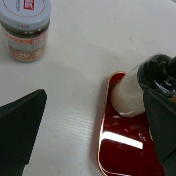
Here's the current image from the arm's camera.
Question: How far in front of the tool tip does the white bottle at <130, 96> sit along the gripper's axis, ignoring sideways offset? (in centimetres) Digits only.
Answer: 4.3

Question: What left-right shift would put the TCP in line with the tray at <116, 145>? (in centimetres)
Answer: right 3.1

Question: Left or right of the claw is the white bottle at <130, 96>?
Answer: right

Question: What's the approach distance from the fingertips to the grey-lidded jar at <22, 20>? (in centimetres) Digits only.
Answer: 8.3

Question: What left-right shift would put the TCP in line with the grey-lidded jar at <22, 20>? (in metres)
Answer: left 0.080

